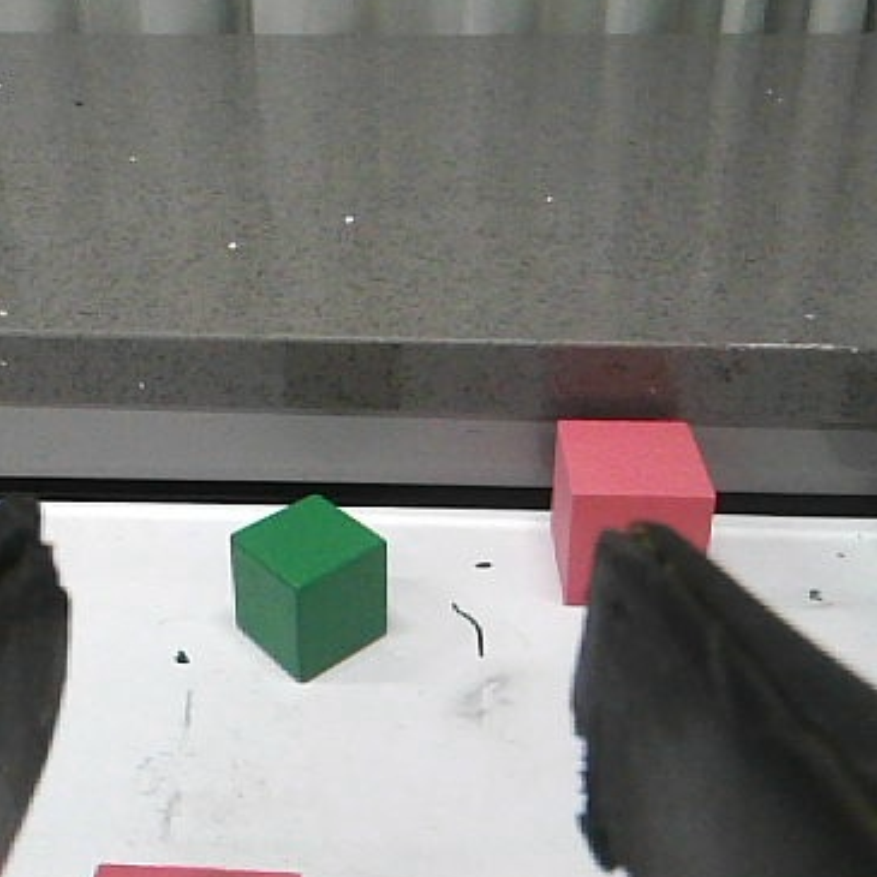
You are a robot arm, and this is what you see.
estimated width of the green cube - 64 mm
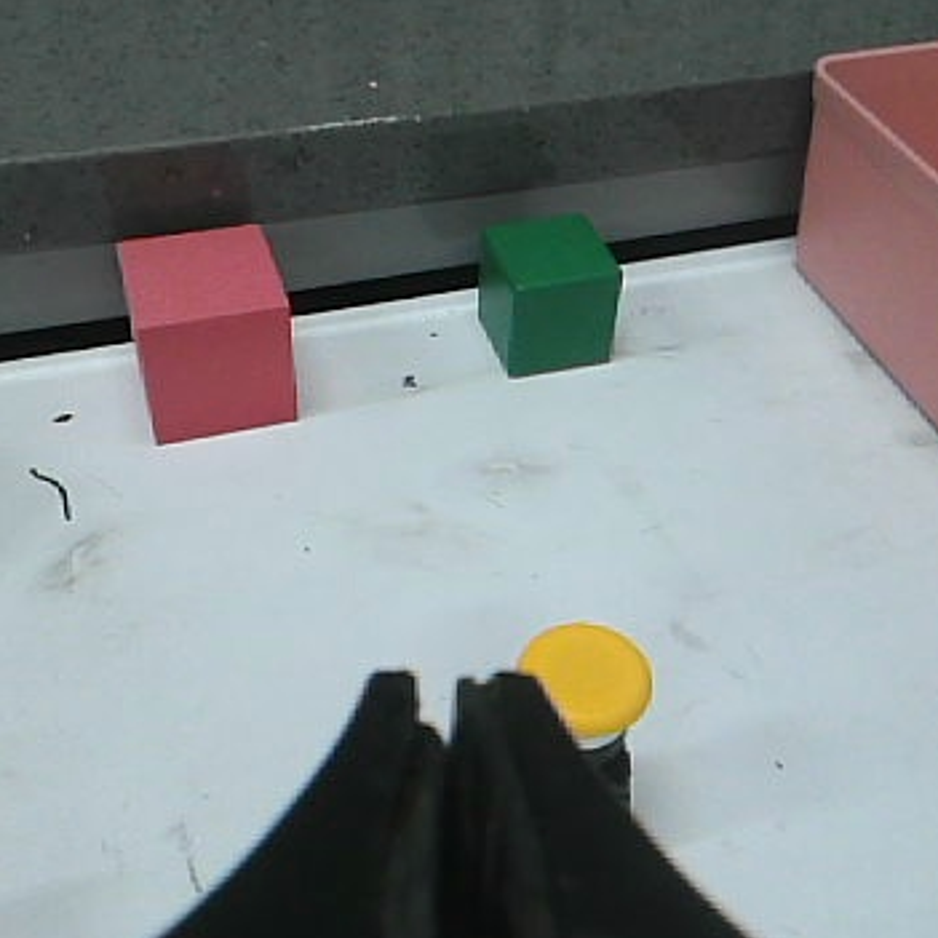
estimated width of the pink cube - 60 mm
